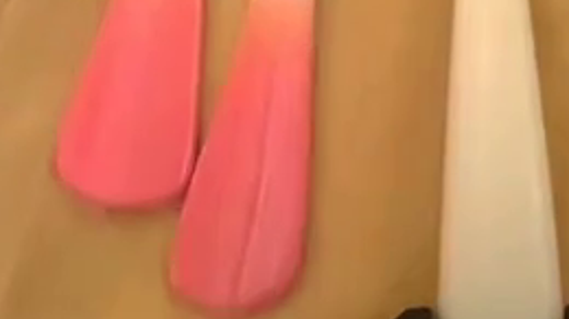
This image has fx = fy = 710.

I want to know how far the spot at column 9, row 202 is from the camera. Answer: 12.0cm
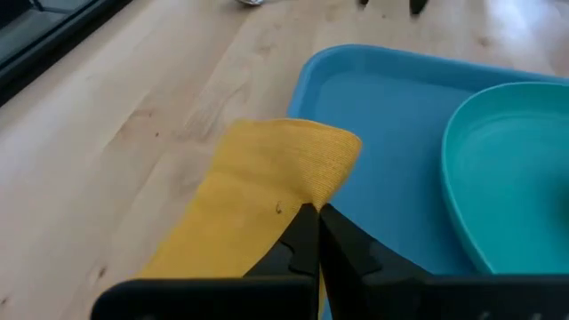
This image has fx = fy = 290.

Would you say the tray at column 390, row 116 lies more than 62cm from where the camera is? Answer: Nope
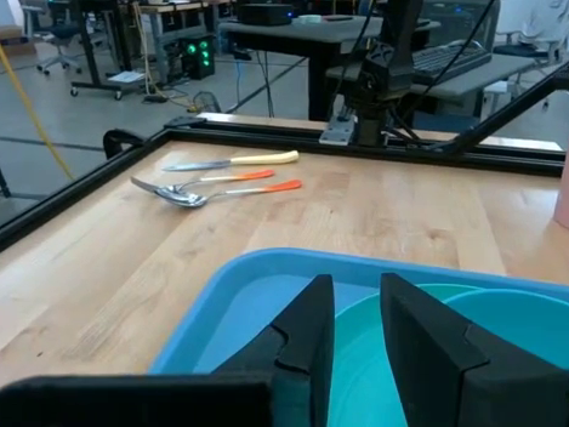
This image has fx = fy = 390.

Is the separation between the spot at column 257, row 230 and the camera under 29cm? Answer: Nope
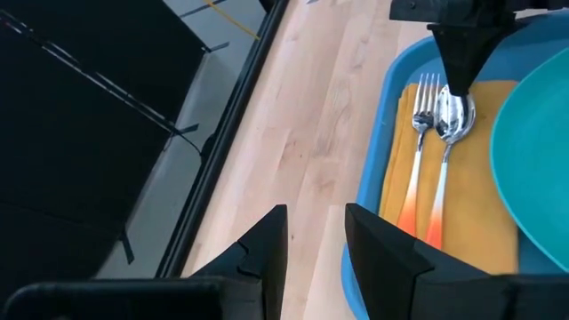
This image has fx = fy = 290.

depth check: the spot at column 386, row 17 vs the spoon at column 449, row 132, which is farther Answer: The spot at column 386, row 17
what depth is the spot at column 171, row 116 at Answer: 221.5cm
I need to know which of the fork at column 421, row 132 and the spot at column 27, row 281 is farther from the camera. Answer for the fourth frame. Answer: The spot at column 27, row 281
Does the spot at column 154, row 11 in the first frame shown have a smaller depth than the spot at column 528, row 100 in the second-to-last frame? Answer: Yep
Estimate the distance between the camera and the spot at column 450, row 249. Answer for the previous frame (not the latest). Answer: 42.2cm
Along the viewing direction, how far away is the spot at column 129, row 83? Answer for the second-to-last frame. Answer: 388.1cm
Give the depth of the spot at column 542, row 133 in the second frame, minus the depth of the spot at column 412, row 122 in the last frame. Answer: -7.3cm
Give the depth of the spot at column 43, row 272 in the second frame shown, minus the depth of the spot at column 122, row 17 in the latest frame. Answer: -176.4cm
